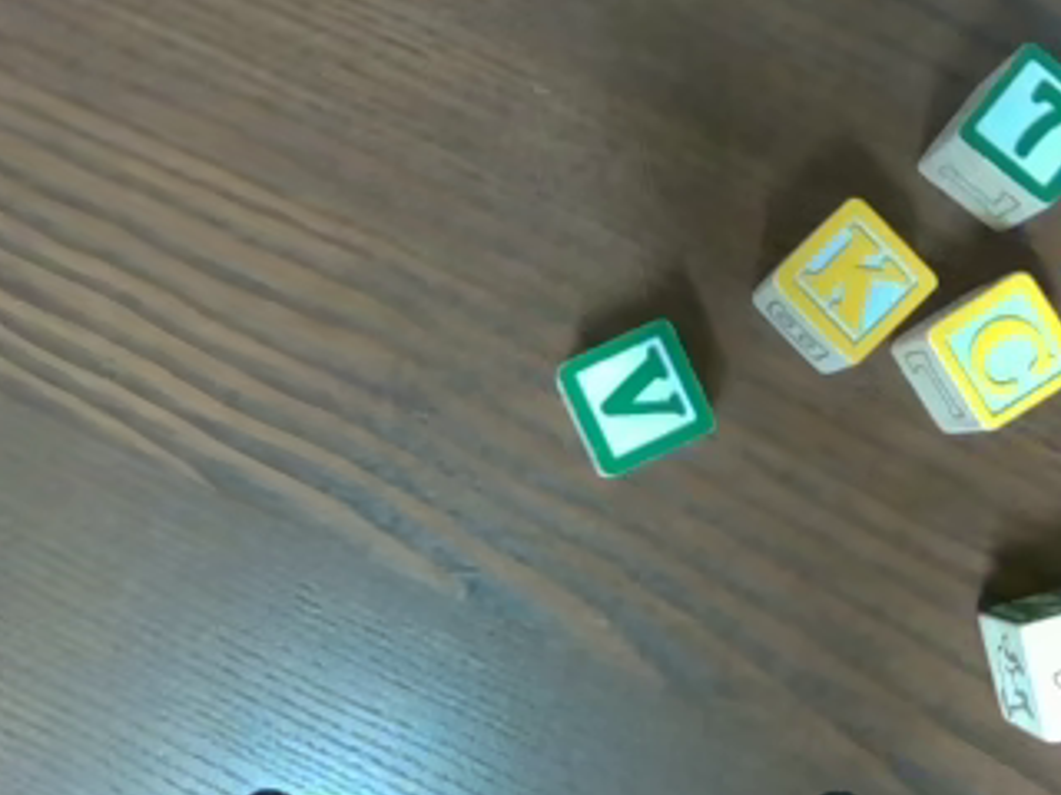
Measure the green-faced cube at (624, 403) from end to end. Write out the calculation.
Physical span ~ 3.2 cm
Endpoints: (575, 426), (696, 371)
Apparent span = sqrt((696 - 575)**2 + (426 - 371)**2) = 133 px
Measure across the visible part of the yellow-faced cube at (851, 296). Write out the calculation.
Physical span ~ 2.9 cm
Endpoints: (803, 246), (886, 332)
Apparent span = sqrt((886 - 803)**2 + (332 - 246)**2) = 120 px
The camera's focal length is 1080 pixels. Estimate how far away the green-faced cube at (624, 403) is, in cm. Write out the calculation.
Distance = focal length * physical span / apparent span = 1080 * 3.2 / 133 = 26.0 cm
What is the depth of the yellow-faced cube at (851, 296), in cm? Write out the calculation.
Distance = focal length * physical span / apparent span = 1080 * 2.9 / 120 = 26.1 cm
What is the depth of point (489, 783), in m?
0.29
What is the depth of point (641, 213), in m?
0.29
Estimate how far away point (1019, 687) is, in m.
0.27
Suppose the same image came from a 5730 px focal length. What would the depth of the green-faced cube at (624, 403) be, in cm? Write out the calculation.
Distance = focal length * physical span / apparent span = 5730 * 3.2 / 133 = 137.9 cm
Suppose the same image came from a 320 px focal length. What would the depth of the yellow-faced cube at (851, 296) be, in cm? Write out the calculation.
Distance = focal length * physical span / apparent span = 320 * 2.9 / 120 = 7.7 cm
